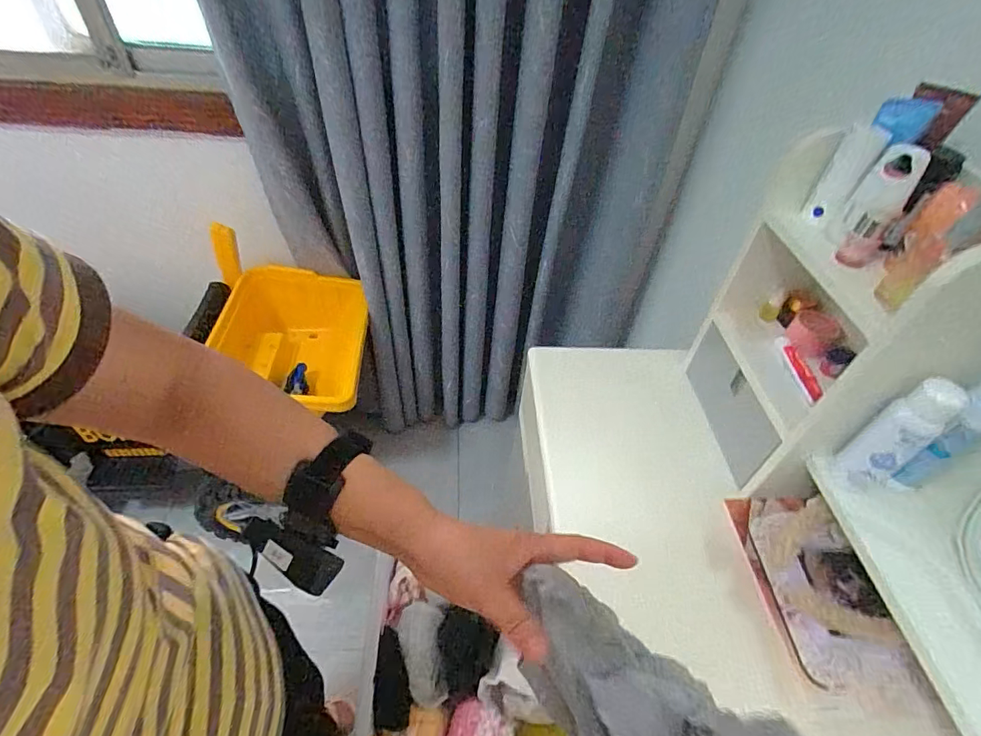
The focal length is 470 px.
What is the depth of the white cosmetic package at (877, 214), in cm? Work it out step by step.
Edge pixels: (909, 144), (843, 265)
Physical span: about 14.1 cm
Span in the image = sqrt((909 - 843)^2 + (265 - 144)^2) = 138 px
Depth = focal length * physical span / span in the image = 470 * 14.1 / 138 = 48.0 cm
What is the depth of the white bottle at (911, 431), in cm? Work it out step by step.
Edge pixels: (844, 478), (959, 385)
Physical span: about 14.5 cm
Span in the image = sqrt((959 - 844)^2 + (478 - 385)^2) = 148 px
Depth = focal length * physical span / span in the image = 470 * 14.5 / 148 = 46.0 cm
